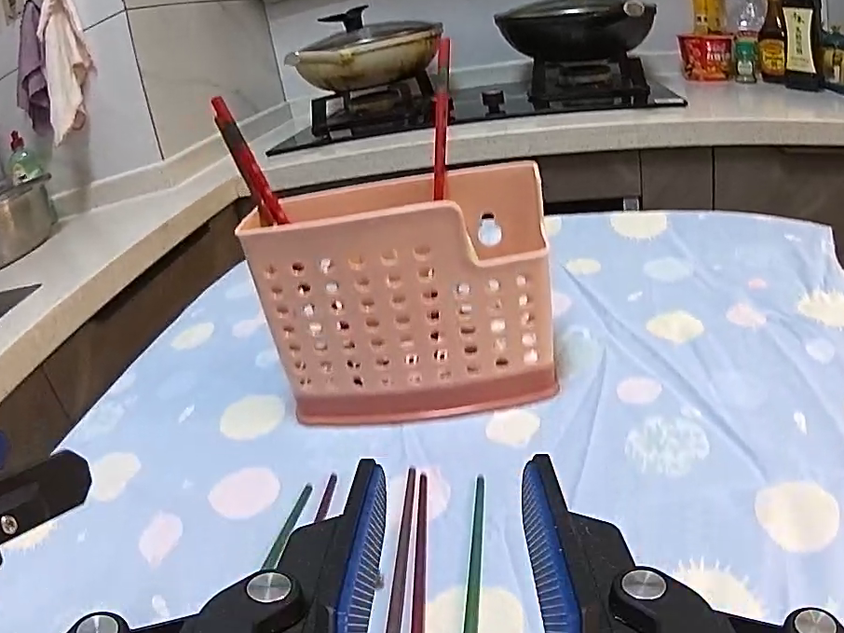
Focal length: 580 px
The pink perforated utensil basket at (404, 303) width?
177 millimeters.

Work out how far the red chopstick at (270, 211) is from the camera's viewpoint.
367 millimeters.

Estimate how far from the lens the pink perforated utensil basket at (404, 303) is.
342 millimeters.

